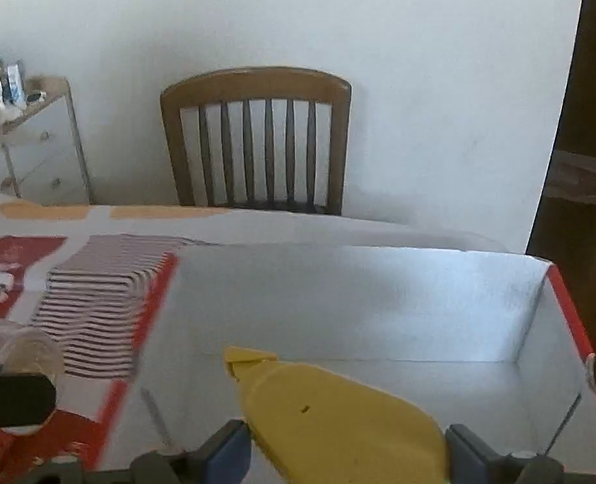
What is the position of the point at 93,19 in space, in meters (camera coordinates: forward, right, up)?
(1.101, -0.542, 0.600)

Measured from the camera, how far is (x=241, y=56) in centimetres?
112.5

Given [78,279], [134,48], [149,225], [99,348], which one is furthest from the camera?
[134,48]

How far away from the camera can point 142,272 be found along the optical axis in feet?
1.582

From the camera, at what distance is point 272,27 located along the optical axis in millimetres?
1077

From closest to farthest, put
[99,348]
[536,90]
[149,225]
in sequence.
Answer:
[99,348], [149,225], [536,90]

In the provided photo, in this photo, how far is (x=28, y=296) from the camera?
1.560ft

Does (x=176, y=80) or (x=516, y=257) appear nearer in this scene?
(x=516, y=257)

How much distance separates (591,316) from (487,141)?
843 millimetres

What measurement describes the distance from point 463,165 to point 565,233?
1095 millimetres

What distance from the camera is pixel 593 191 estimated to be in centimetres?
225.9

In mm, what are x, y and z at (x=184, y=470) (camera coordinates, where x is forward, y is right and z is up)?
(95, -26, -48)

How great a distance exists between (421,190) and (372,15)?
1.574ft

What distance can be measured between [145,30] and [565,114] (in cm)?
237.0

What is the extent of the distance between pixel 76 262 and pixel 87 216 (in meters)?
0.123

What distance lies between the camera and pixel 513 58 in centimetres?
102.1

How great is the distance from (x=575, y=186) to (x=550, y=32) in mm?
1593

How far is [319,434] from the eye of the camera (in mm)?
127

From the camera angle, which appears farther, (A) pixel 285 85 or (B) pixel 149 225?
(A) pixel 285 85

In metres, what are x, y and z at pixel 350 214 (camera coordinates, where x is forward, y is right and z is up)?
(1.322, 0.141, 0.076)

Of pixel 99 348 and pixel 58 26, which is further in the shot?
pixel 58 26

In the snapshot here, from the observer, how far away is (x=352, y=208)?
51.69 inches

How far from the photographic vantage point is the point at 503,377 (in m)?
0.359
